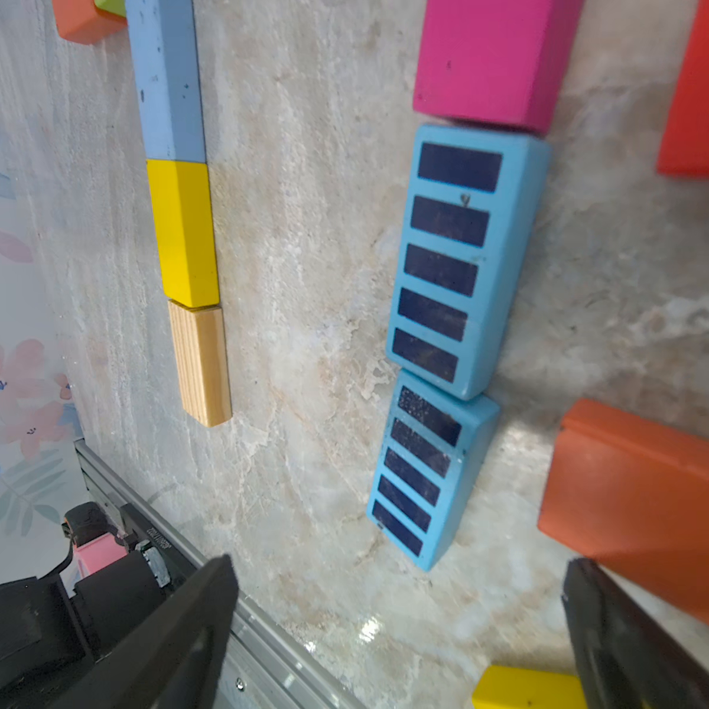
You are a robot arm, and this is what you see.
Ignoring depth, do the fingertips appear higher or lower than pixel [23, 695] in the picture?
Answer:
Higher
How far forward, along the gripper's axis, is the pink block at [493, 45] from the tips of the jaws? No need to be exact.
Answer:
3 cm
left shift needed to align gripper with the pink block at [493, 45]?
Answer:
No
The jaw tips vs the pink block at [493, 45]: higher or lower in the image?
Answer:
Lower
